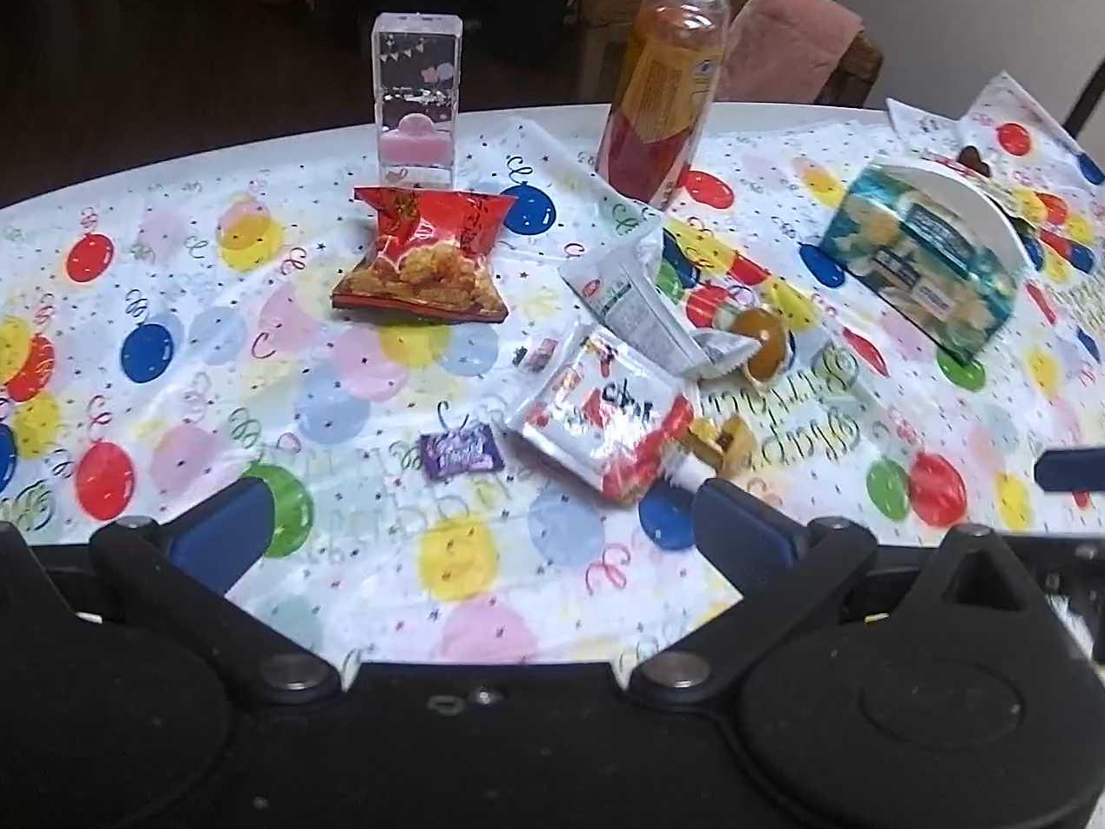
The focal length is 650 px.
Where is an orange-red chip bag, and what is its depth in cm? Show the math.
Position in the image: (425, 260)
Endpoints: (419, 314), (427, 190)
Size in the image = √((427 − 419)² + (314 − 190)²) = 124 px
Actual size ≈ 7.3 cm
Distance = focal length × actual size ÷ size in the image = 650 × 7.3 ÷ 124 = 38.3 cm
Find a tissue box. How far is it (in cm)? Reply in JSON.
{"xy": [914, 228], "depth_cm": 38.2}
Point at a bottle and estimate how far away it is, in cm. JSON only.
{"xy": [672, 64], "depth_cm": 37.3}
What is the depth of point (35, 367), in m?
0.347
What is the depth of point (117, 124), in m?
1.640
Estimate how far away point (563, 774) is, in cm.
4.5
